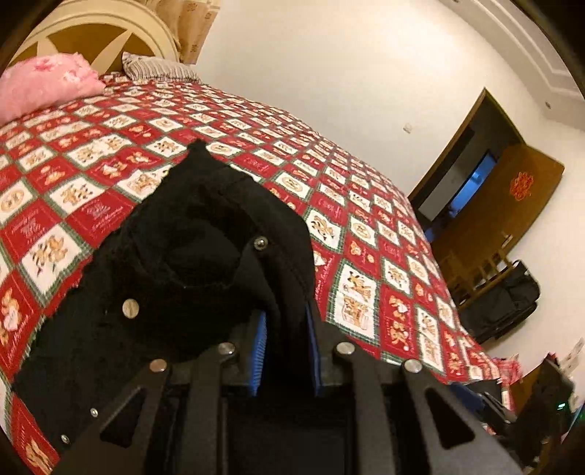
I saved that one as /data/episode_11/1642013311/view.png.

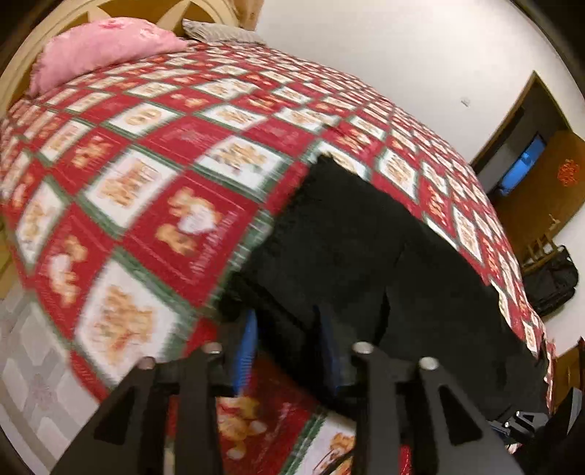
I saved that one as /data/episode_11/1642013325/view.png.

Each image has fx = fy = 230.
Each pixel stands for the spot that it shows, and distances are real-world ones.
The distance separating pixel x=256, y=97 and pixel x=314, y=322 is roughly 42 centimetres.
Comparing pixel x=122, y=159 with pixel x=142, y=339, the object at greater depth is pixel x=122, y=159.
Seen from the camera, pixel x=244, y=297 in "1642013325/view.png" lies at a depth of 12 centimetres.
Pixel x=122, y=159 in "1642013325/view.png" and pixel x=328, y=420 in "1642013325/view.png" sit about 30 centimetres from each other.
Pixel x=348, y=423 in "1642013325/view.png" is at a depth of 12 centimetres.
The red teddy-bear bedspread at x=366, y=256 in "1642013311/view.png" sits 44 centimetres from the camera.
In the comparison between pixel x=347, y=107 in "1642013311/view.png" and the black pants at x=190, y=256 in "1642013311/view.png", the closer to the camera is the black pants at x=190, y=256 in "1642013311/view.png".
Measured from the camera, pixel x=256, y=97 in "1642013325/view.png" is 36 centimetres away.
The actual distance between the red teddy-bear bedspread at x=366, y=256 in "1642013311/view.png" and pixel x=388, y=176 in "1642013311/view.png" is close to 198 centimetres.
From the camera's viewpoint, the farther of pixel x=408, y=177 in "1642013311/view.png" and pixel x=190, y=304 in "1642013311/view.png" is pixel x=408, y=177 in "1642013311/view.png".
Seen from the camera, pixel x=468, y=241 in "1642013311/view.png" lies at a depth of 181 centimetres.
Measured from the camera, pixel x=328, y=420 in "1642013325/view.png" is 12 centimetres away.
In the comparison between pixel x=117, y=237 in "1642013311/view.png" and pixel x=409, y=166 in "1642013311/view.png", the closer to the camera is pixel x=117, y=237 in "1642013311/view.png".
